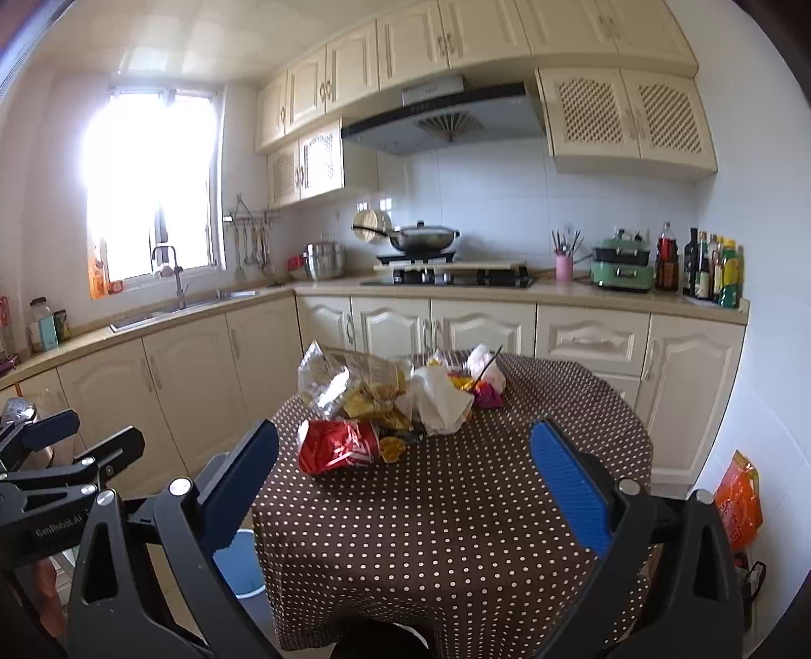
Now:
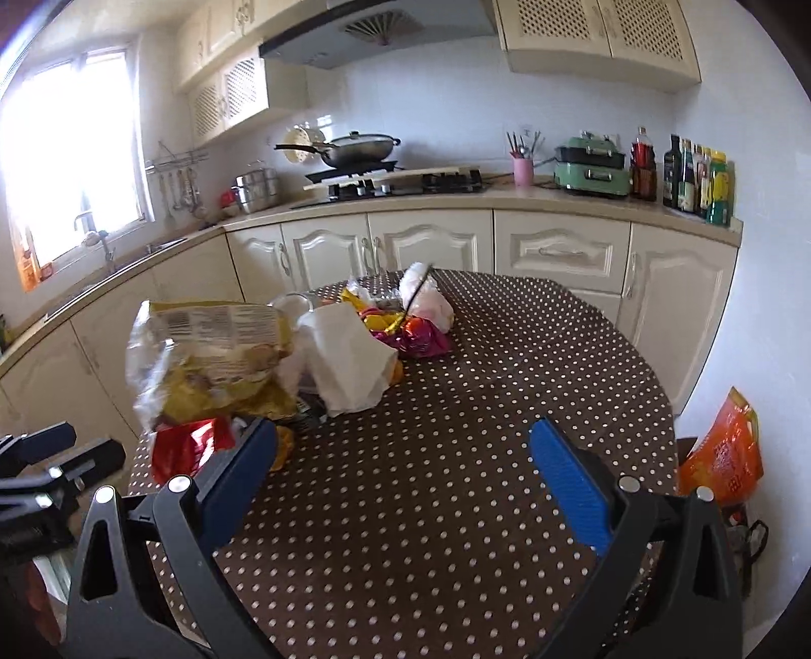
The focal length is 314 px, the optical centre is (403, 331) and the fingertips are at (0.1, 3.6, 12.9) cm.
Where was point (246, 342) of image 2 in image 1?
[377, 382]
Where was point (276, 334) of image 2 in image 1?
[395, 380]
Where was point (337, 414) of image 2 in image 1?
[431, 434]
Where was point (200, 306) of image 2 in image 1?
[350, 354]
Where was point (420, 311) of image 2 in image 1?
[485, 377]
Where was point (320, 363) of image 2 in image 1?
[427, 401]
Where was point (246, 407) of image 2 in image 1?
[381, 421]
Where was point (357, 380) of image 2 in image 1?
[448, 415]
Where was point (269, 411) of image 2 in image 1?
[395, 424]
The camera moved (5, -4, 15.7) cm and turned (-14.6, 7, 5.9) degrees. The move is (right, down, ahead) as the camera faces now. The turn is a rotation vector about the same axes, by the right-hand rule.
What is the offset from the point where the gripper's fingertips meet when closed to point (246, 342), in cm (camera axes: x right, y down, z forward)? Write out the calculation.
In image 1: (377, 382)
Lens distortion: too large to triangulate
Depth ~ 22.4 cm
Right of the camera ~ -12.3 cm
Down from the camera ~ 0.9 cm
From the fingertips = (right, down, depth) - fingertips = (-12.3, 0.9, 22.4) - (0.1, 3.6, 12.9) = (-12.4, -2.7, 9.5) cm
Would the fingertips close on that exact spot? no
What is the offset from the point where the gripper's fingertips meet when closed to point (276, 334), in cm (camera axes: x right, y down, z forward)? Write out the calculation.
In image 1: (395, 380)
Lens distortion: too large to triangulate
Depth ~ 25.0 cm
Right of the camera ~ -10.7 cm
Down from the camera ~ 0.2 cm
From the fingertips = (right, down, depth) - fingertips = (-10.7, 0.2, 25.0) - (0.1, 3.6, 12.9) = (-10.8, -3.4, 12.1) cm
Would the fingertips close on that exact spot? no
